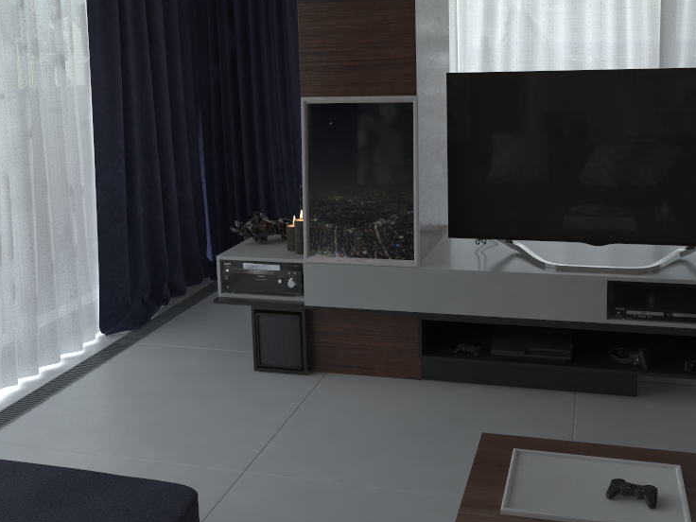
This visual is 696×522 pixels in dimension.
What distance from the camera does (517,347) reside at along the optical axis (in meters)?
3.42

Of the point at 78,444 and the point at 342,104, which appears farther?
the point at 342,104

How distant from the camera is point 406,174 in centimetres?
339

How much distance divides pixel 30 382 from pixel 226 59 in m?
2.23

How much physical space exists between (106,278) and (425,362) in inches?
68.4

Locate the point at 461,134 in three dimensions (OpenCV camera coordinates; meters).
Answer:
(0.48, -0.53, 3.46)

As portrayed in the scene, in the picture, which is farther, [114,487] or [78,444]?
[78,444]

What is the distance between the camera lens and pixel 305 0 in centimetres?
335

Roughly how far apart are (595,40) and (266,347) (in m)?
2.46

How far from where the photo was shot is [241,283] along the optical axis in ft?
12.3

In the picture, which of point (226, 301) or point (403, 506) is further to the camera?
point (226, 301)

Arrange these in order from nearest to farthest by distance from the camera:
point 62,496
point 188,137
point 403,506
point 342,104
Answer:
point 62,496 < point 403,506 < point 342,104 < point 188,137

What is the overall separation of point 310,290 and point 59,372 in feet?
4.01

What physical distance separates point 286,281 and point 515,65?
1.97 m

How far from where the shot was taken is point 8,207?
3523 millimetres

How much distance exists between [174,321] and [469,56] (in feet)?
7.24

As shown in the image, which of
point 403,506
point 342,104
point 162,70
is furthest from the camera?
point 162,70

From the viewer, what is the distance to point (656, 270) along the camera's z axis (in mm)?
3283

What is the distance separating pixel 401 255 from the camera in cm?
346

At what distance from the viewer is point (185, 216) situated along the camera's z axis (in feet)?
16.4

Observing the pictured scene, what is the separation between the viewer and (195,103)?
5104mm

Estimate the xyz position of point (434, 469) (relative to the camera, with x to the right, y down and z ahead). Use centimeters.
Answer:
(29, 69, 286)

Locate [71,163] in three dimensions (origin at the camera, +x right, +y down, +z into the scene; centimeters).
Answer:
(-128, -46, 387)
